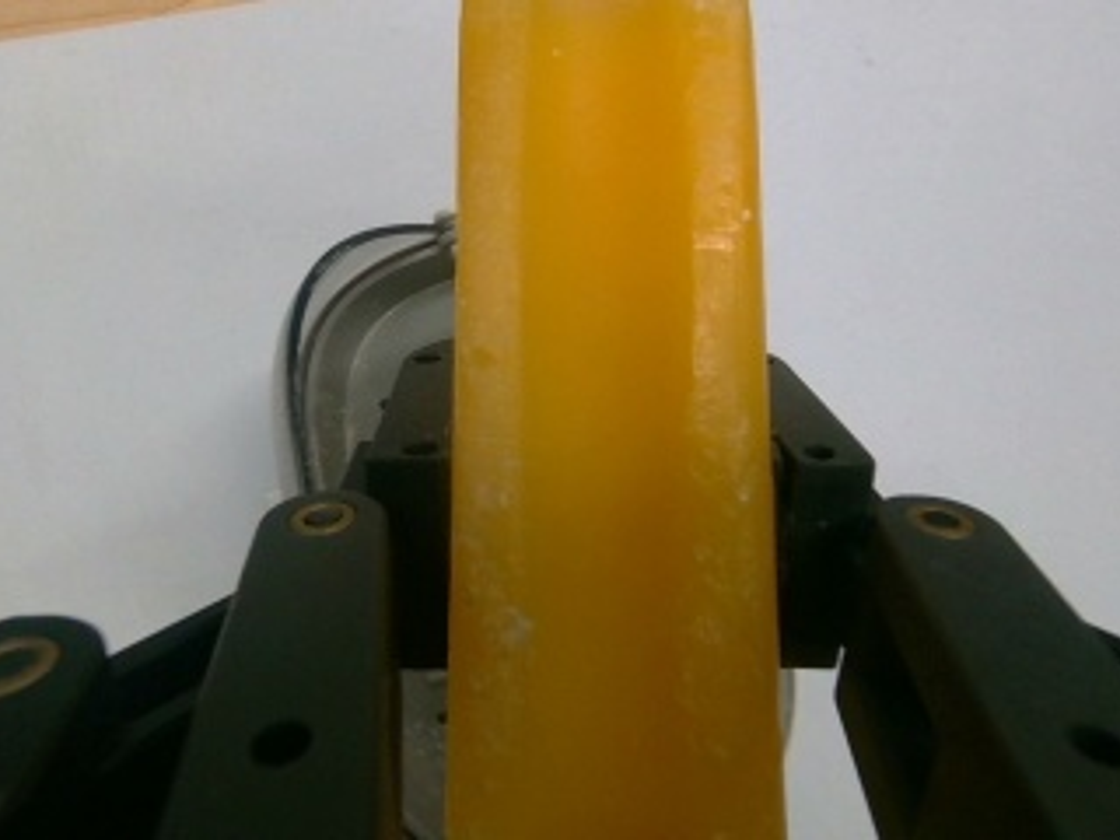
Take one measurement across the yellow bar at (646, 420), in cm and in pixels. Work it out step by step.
Real span ≈ 3.0 cm
Edge pixels: (456, 420), (764, 420)
Span in the image = 764 - 456 = 308 px
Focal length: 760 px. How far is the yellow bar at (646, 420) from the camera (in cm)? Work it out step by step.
Depth = focal length × real span / span in the image = 760 × 3.0 / 308 = 7.4 cm
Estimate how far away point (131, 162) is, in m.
0.188
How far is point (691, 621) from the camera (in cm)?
7.2
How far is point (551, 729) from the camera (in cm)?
7.1
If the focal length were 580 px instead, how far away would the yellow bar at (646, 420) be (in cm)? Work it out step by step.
Depth = focal length × real span / span in the image = 580 × 3.0 / 308 = 5.6 cm
